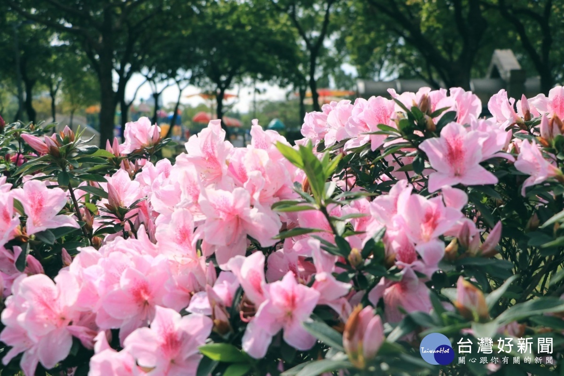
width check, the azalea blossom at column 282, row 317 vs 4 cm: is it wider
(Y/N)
Y
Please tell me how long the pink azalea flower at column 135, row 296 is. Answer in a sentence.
End to end, the pink azalea flower at column 135, row 296 spans about 7.1 cm.
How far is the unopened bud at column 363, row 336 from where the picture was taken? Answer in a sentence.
Seen from the camera, the unopened bud at column 363, row 336 lies at a depth of 61.5 cm.
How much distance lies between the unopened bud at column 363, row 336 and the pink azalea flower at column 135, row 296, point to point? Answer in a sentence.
In the real scene, the unopened bud at column 363, row 336 and the pink azalea flower at column 135, row 296 are separated by 18.1 cm, point to point.
